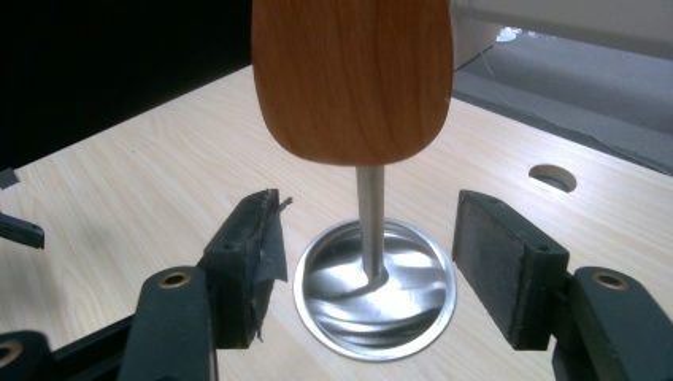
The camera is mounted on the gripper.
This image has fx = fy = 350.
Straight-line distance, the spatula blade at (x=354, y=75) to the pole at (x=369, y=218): 149 mm.
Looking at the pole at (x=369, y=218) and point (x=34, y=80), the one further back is point (x=34, y=80).
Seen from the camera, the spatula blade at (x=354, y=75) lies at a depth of 129 mm.
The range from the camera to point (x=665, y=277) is 303 mm.
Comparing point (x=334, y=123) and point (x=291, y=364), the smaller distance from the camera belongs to point (x=334, y=123).
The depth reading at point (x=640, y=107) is 1673 mm.
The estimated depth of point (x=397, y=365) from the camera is 267 mm.
